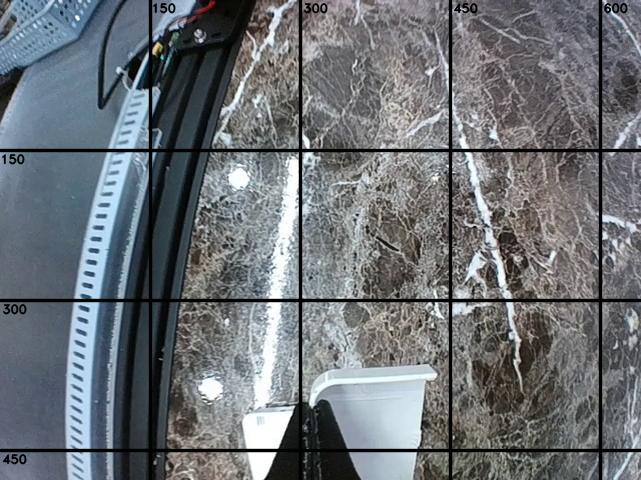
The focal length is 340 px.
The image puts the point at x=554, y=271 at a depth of 184 mm.
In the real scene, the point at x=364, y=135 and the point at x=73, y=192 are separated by 296 mm, point to point.
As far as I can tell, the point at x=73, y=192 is 299 mm from the camera.
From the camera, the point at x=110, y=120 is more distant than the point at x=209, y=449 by 97 mm.
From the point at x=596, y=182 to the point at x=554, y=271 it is 79 mm.
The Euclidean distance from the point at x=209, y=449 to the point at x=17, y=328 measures 276 mm.
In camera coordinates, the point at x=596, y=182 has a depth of 187 mm.
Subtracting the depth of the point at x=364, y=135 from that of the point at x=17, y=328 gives 47 mm.
